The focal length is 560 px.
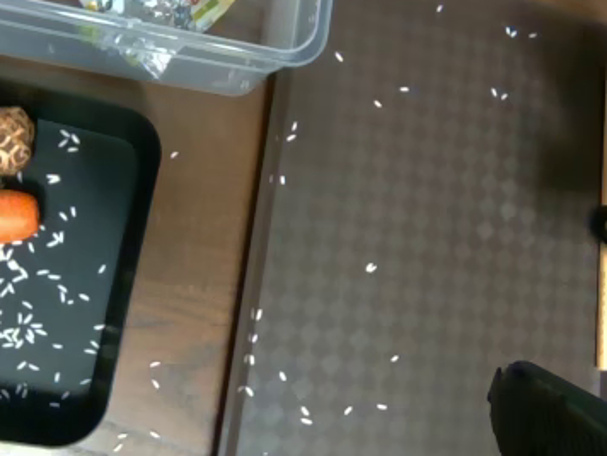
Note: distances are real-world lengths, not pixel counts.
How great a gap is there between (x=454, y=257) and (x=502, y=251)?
0.130 ft

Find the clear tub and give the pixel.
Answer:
[263,45]

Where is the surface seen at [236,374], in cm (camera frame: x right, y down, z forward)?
(-4.3, 9.2, 35.0)

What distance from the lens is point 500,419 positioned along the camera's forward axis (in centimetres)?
10.1

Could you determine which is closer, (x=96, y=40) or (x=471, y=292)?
(x=96, y=40)

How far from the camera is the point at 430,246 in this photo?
0.403 meters

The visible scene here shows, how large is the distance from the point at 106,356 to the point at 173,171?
119 mm

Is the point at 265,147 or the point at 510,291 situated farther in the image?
the point at 510,291

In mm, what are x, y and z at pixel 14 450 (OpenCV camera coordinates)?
(-165, 127, 303)

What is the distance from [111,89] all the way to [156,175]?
6.7 cm

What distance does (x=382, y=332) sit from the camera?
0.386m

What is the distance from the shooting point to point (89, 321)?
0.318 metres

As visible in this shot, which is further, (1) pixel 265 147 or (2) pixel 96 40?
(1) pixel 265 147

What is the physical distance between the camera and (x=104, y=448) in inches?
12.63

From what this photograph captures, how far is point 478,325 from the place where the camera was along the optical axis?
0.412 m

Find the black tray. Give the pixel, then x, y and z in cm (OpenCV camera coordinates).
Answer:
(111,318), at (-11.4, 5.4, 32.0)

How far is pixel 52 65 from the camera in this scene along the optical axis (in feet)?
1.050

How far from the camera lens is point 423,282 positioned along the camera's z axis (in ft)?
1.309

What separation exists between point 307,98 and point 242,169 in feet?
0.223
